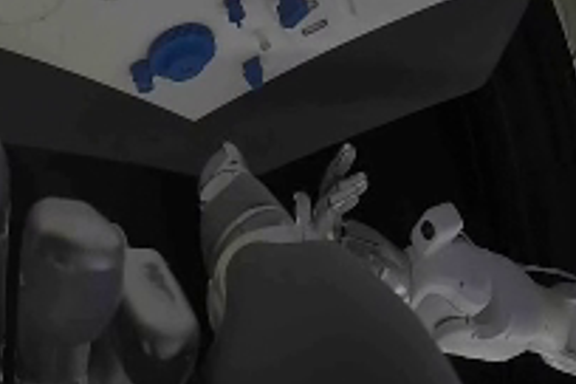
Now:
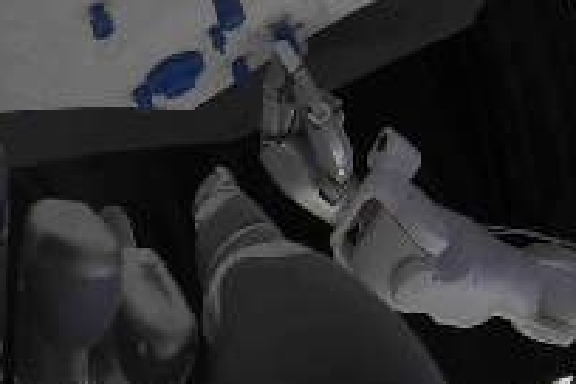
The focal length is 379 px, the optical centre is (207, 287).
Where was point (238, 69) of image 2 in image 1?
[251, 71]
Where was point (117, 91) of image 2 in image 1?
[113, 60]
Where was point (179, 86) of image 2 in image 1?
[185, 66]
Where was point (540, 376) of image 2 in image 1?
out of view
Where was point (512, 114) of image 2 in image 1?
[512, 192]
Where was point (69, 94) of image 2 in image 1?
[57, 42]
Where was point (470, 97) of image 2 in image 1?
[471, 173]
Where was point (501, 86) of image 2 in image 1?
[502, 163]
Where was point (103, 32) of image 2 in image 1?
out of view
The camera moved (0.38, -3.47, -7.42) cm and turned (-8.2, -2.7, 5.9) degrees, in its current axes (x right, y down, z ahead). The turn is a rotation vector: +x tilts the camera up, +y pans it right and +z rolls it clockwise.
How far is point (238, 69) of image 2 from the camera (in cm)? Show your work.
Match in image 1: (251, 71)
Lens distortion: too large to triangulate
Depth ≈ 40.0 cm
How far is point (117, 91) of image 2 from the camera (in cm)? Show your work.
Match in image 1: (113, 60)
Lens distortion: too large to triangulate
Depth ≈ 35.4 cm
